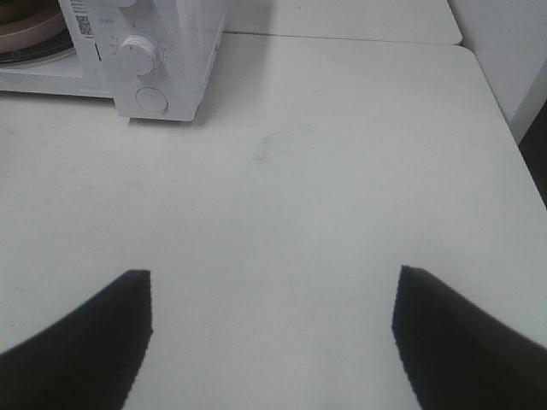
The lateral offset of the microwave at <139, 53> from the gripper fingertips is 129 mm to the left.
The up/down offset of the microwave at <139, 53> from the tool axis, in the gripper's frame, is 45 mm up.
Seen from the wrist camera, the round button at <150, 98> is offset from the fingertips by 135 mm to the left.
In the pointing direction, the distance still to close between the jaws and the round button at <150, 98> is 405 mm.
